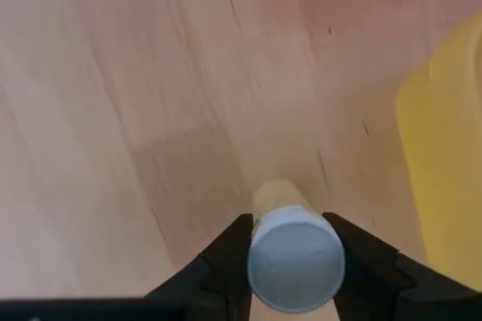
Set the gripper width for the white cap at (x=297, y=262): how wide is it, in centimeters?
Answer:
about 2.5 cm
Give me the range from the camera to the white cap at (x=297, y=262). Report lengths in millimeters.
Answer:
about 80 mm
